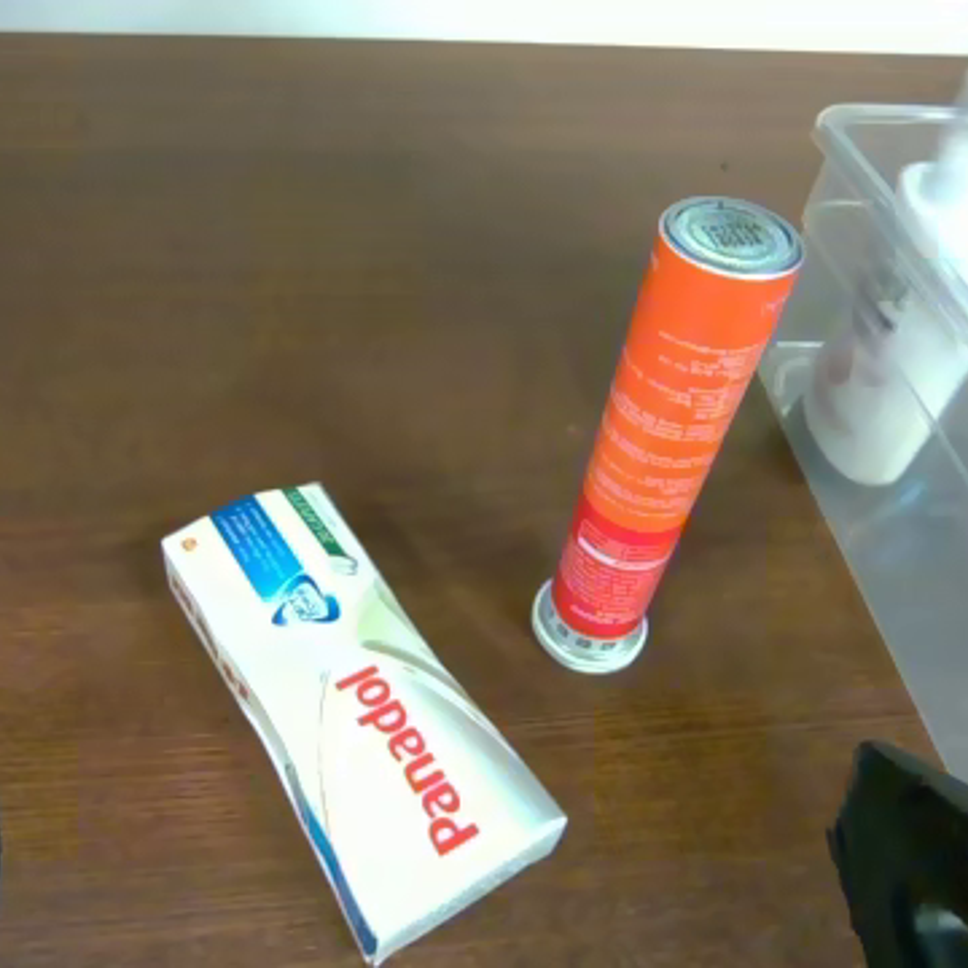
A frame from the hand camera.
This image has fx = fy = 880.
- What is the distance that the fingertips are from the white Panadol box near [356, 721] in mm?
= 115
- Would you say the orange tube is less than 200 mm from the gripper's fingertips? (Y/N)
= Y
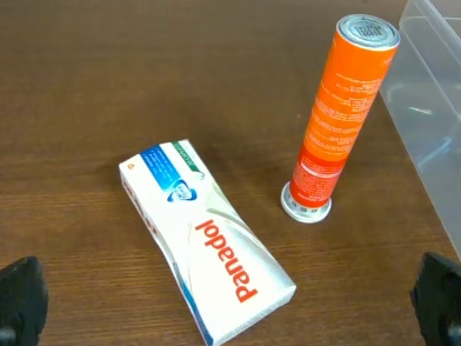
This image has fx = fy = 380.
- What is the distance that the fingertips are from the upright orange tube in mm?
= 114
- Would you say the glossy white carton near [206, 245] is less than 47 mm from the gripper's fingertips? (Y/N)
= N
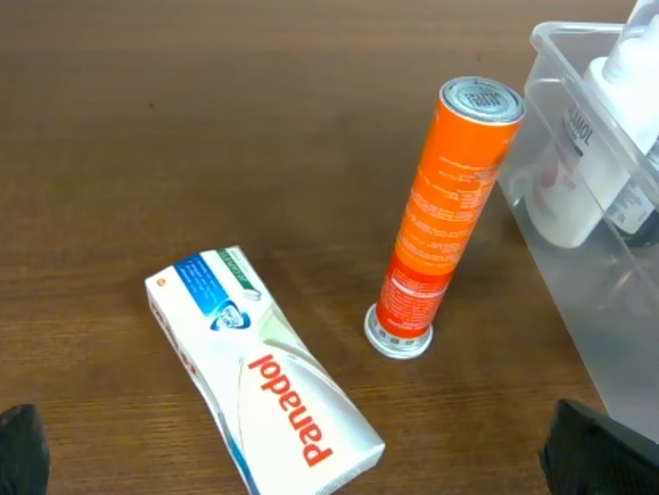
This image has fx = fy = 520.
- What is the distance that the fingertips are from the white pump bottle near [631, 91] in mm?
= 247
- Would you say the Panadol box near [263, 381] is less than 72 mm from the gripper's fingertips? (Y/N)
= N
